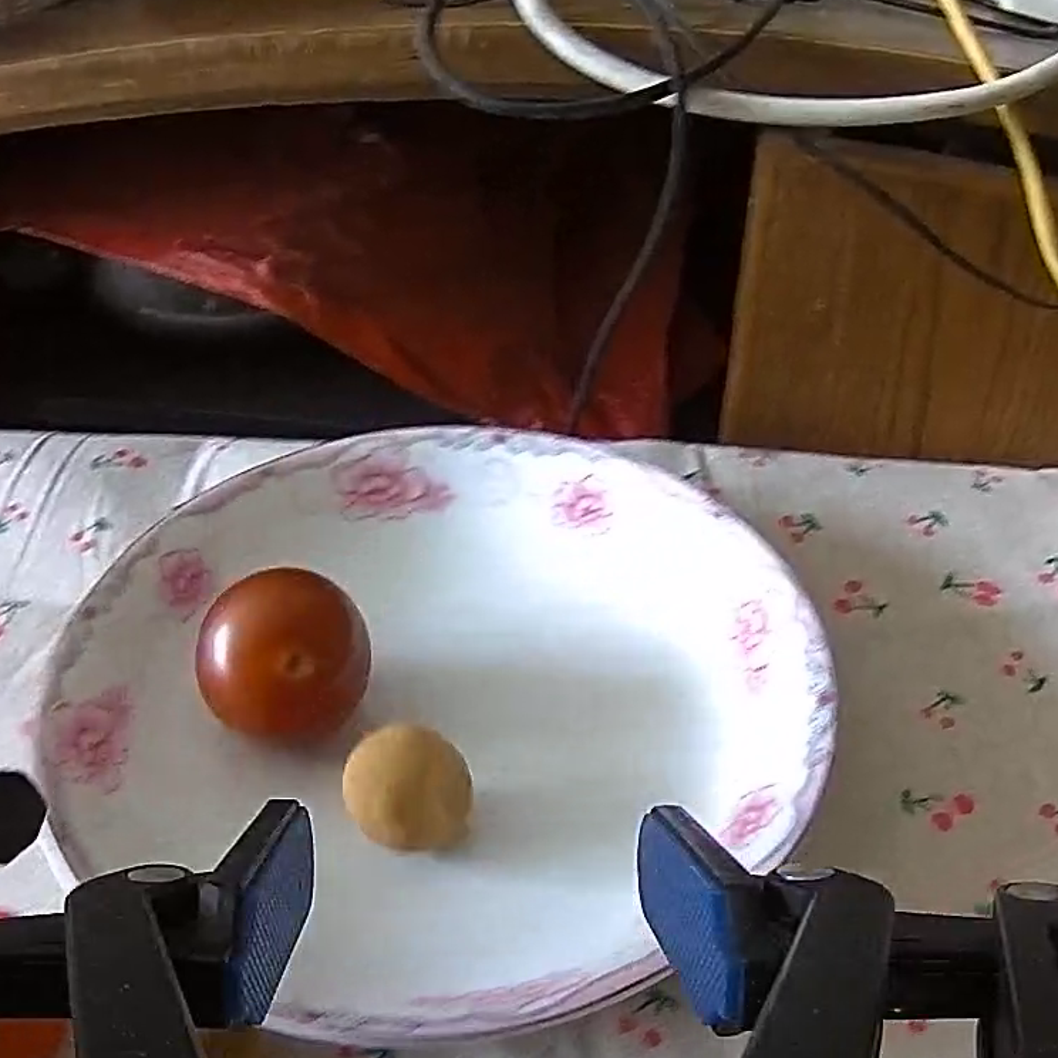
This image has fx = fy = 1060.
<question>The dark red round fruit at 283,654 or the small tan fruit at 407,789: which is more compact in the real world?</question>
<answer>The small tan fruit</answer>
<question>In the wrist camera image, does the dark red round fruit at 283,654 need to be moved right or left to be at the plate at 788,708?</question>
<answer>Right</answer>
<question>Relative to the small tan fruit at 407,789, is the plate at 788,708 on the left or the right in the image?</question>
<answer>Right</answer>
